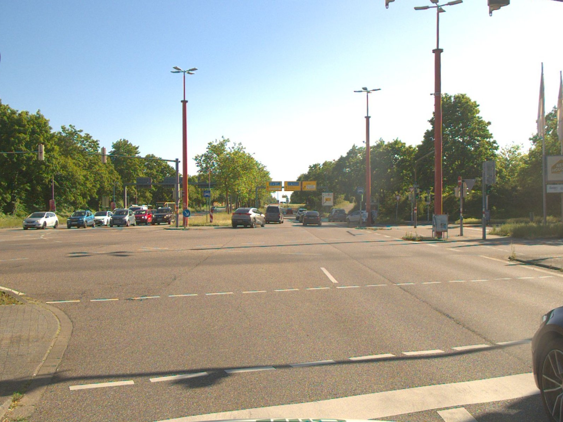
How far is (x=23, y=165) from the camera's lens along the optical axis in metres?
61.4

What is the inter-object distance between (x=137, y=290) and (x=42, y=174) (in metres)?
61.9

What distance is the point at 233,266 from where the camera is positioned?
15495mm

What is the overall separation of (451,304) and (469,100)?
61274 millimetres

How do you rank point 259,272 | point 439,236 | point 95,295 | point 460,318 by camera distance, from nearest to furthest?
point 460,318
point 95,295
point 259,272
point 439,236

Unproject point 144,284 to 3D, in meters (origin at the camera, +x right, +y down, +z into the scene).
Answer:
(-2.84, 1.45, 11.79)

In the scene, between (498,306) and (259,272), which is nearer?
(498,306)

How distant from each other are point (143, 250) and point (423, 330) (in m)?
15.1

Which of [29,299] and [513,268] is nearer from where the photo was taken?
[29,299]

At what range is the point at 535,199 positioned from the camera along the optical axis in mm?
67949

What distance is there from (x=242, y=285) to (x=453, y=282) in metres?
4.62

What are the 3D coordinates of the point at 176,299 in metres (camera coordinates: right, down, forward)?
(-1.86, 1.49, 10.01)

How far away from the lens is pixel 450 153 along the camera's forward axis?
63.5 metres

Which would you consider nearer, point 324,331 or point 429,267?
point 324,331

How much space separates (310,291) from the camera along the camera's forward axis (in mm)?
10958

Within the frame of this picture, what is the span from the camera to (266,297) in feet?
33.6

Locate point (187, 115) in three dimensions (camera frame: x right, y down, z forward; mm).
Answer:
(-7920, -7708, 47804)

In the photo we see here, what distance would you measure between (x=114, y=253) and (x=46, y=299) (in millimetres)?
9695

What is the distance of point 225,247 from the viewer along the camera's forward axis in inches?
907

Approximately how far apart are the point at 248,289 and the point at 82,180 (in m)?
71.0

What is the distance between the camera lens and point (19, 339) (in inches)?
266

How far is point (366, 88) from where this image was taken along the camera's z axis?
54156 mm

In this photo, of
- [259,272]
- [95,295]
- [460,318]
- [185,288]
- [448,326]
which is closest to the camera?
[448,326]
